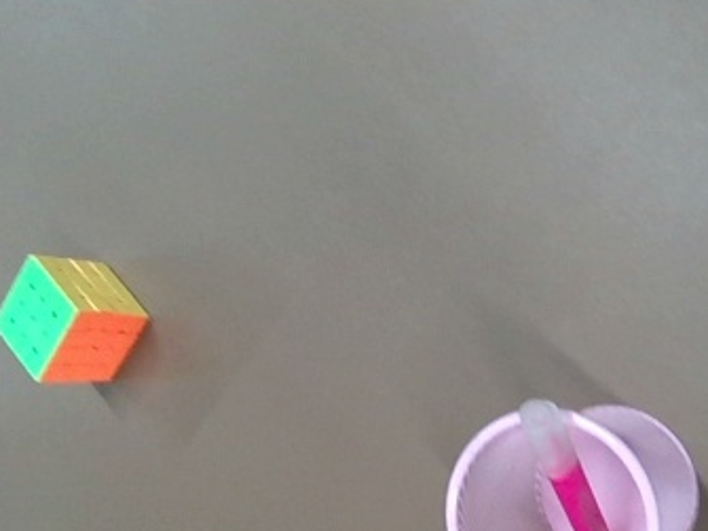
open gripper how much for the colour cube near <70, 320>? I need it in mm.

85

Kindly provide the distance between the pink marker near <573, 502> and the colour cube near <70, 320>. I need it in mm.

336

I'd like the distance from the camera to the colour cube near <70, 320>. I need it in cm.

50.5

